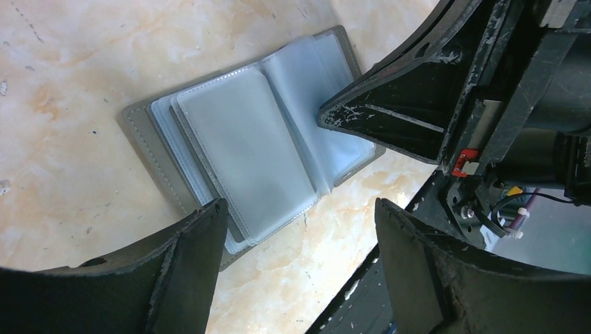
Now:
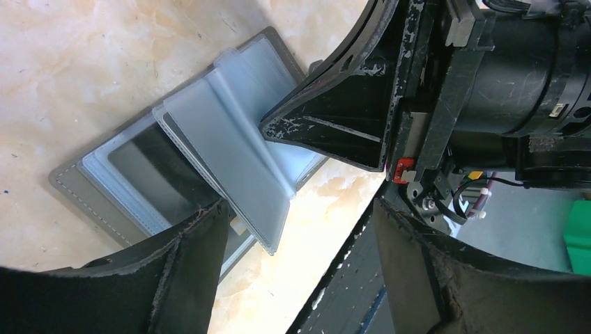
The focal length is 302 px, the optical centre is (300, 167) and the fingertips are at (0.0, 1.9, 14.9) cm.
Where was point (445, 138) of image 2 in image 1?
[517, 129]
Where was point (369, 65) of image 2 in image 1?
[446, 52]
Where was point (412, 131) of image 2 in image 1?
[482, 120]
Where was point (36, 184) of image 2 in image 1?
[118, 128]
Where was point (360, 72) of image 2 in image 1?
[435, 59]
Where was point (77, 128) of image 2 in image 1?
[159, 84]
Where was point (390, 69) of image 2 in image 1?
[466, 58]
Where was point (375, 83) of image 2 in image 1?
[445, 74]
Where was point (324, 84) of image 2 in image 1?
[394, 71]
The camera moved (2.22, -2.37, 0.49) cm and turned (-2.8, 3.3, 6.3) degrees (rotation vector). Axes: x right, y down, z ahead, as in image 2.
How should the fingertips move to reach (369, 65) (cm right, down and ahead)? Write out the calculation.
In image 1: (446, 52)
Lens distortion: small
Corrected for the turn = (446, 52) rotated by (2.8, -3.3, -6.3) degrees = (414, 23)
Disparity in x = 414 − 369 = 45 px
Pixels from centre = 414 − 300 = 114 px
Depth = (focal length × move right − pixels from centre × move ahead) ÷ disparity = (302 × 2.22 − 114 × 0.49) ÷ 45 = (670.44 − 55.86) ÷ 45 = 614.58 ÷ 45 = 13.7 cm
Right of the camera = (x − centre x) × depth ÷ focal length = (369 − 300) × 13.7 ÷ 302 = 3.1 cm
Down from the camera = (y − centre y) × depth ÷ focal length = (65 − 167) × 13.7 ÷ 302 = -4.6 cm
From the fingertips = (right, down, depth) − fingertips = (3.1, -4.6, 13.7) − (0.0, 1.9, 14.9) = (3.1, -6.5, -1.2) cm
Between the fingers? no
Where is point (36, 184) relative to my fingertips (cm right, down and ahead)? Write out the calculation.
In image 1: (118, 128)
Lens distortion: small
Corrected for the turn = (118, 128) rotated by (2.8, -3.3, -6.3) degrees = (88, 133)
Disparity in x = 88 − 36 = 52 px
Pixels from centre = 88 − 300 = -212 px
Depth = (focal length × move right − pixels from centre × move ahead) ÷ disparity = (302 × 2.22 − (-212) × 0.49) ÷ 52 = (670.44 − (-103.88)) ÷ 52 = 774.32 ÷ 52 = 14.9 cm
Right of the camera ≈ -13.2 cm
Down from the camera ≈ 0.9 cm
From the fingertips = (right, down, depth) − fingertips = (-13.2, 0.9, 14.9) − (0.0, 1.9, 14.9) = (-13.2, -1.0, 0.0) cm
Between the fingers? no
